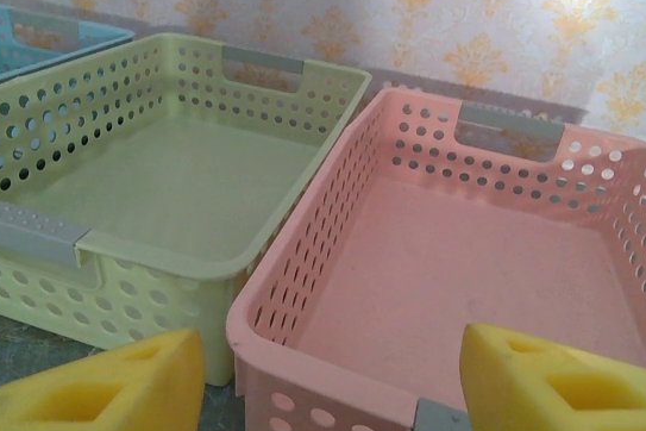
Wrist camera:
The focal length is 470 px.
If each half of the frame held a separate inventory, which half's inventory, left or right, would contain the yellow-green basket located at column 183, row 262? left
Is the horizontal gap from the yellow-green basket located at column 183, row 262 to the left edge bigger than half the image width? no
